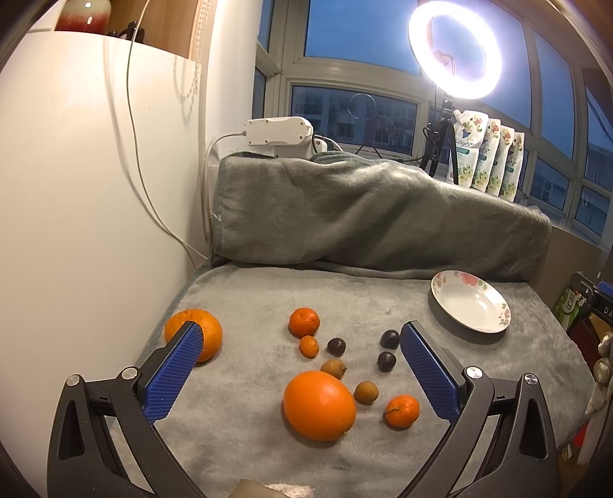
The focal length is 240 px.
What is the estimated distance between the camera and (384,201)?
376 millimetres

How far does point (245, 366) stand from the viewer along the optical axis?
251 mm

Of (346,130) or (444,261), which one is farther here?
(346,130)

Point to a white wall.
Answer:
[84,199]

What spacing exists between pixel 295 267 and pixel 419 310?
23.9cm

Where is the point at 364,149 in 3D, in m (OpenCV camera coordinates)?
(0.311, -0.519, 1.057)

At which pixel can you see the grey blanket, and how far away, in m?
(249, 298), 0.359 m

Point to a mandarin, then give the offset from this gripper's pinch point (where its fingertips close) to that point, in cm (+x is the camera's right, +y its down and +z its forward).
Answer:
(304, 322), offset (0.2, 5.4, 16.5)

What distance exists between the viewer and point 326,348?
29.0 cm

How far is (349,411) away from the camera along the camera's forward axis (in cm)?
16.7

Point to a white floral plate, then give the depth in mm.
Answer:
(470,306), 354 mm

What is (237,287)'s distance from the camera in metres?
0.381

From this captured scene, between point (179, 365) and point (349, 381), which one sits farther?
point (349, 381)

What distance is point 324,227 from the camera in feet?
1.316

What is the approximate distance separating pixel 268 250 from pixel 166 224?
0.613ft

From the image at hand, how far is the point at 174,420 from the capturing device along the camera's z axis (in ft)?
0.559

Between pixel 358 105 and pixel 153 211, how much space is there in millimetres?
1063

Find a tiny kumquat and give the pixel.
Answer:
(308, 346)

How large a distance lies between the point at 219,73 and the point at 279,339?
1.609ft

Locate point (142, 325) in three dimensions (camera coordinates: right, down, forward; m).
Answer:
(-0.219, 0.097, 0.257)

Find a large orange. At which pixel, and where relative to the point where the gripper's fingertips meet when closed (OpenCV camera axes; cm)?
(319,405), offset (1.4, 9.1, 3.6)

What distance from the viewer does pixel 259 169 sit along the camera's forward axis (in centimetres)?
38.1

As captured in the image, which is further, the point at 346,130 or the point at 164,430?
the point at 346,130
